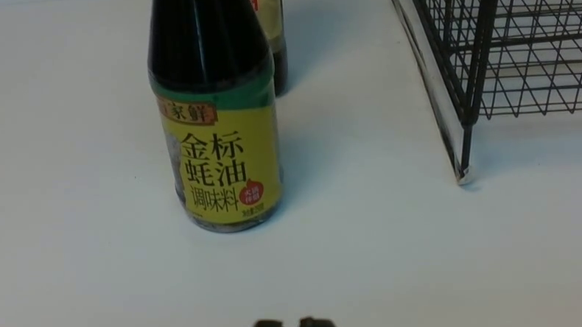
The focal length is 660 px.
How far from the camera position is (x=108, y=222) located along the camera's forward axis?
0.349 meters

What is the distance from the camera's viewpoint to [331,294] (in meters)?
0.304

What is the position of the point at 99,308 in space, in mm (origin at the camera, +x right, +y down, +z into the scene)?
(-89, 67, 304)

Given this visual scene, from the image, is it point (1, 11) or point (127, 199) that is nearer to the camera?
point (127, 199)

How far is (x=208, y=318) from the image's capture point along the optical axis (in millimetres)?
296

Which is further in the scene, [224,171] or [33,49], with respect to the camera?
[33,49]

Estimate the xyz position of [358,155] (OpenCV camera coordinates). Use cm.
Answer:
(3.9, -0.5, 38.4)

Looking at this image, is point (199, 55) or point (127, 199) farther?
point (127, 199)

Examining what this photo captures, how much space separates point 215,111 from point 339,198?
0.097 metres

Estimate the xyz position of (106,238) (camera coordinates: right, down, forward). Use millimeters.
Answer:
(-95, 39, 339)

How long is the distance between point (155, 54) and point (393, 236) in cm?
14.4

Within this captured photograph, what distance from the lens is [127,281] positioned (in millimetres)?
316

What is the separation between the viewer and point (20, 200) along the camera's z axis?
0.366 meters

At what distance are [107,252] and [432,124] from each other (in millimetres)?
203

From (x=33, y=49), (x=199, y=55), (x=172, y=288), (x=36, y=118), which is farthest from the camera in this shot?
(x=33, y=49)

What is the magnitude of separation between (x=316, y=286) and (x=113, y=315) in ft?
0.309

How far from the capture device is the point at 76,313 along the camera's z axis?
0.302 metres

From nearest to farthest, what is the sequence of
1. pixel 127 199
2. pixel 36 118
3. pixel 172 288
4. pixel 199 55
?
pixel 199 55 → pixel 172 288 → pixel 127 199 → pixel 36 118

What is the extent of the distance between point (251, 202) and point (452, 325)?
11.1 cm

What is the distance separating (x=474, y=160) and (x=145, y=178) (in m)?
0.186

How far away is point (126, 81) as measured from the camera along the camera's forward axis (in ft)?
1.502

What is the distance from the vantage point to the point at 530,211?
34.1 cm

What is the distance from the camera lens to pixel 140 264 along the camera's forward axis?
32.4 cm
